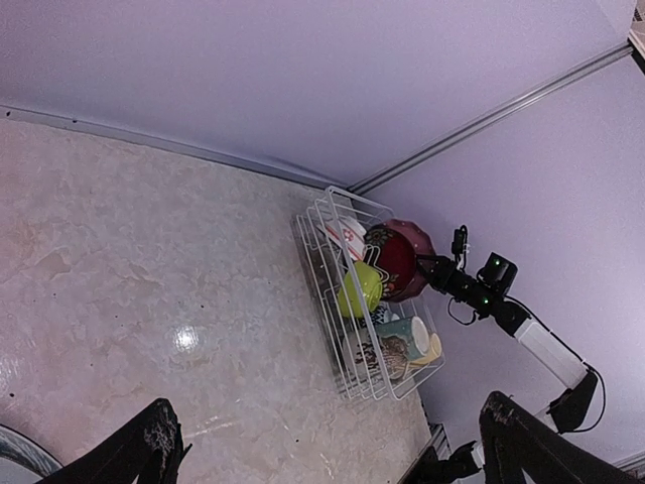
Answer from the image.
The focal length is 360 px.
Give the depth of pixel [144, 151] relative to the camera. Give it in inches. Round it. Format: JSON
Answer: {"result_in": 19}
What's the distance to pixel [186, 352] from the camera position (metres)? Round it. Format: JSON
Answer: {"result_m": 0.41}
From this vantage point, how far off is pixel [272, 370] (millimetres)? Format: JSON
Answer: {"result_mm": 513}
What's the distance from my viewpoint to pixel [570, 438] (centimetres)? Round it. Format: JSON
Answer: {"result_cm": 68}
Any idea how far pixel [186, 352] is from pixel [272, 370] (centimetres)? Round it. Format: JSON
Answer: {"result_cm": 15}
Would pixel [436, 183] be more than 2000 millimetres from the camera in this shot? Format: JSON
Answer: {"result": false}
